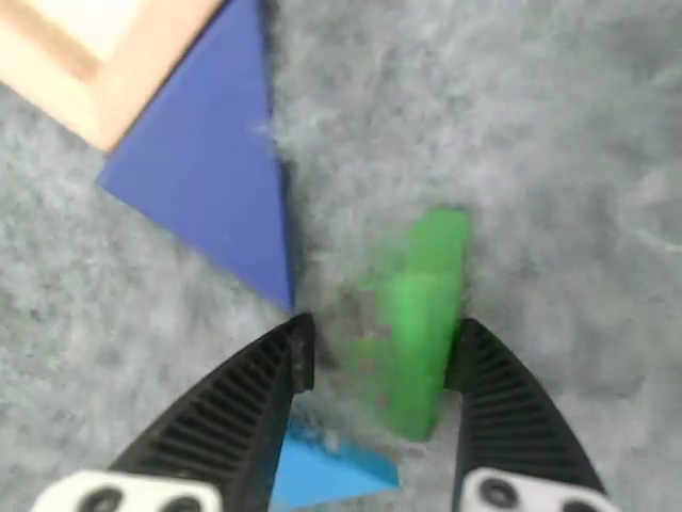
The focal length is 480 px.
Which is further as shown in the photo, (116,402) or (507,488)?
(116,402)

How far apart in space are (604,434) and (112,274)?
0.455 ft

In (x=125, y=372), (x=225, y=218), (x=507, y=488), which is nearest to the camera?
(x=507, y=488)

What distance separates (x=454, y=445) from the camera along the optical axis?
136 mm

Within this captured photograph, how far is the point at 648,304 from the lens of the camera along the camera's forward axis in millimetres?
123

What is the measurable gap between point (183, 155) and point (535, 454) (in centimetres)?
8.4

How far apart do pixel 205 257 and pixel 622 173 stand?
0.097m

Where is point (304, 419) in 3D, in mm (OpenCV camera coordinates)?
(-8, 46, 131)

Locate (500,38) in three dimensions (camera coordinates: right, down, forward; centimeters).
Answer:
(3.3, -4.2, 9.7)

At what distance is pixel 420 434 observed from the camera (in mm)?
126

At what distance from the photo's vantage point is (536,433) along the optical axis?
87 mm

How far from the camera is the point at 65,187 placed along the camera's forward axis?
105mm

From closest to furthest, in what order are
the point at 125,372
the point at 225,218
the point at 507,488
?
the point at 507,488 → the point at 225,218 → the point at 125,372

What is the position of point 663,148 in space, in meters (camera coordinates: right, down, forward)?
(0.073, -0.023, 0.108)

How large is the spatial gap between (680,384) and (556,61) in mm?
96

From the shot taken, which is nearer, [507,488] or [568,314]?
[507,488]

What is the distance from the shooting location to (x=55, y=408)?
126mm

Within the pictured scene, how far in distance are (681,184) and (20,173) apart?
0.481 ft

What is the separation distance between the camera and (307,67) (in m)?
0.098

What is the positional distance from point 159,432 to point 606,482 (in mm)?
132

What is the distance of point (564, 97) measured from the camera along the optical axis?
0.102 m

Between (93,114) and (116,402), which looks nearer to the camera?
(93,114)

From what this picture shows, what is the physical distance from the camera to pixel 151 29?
0.286 ft
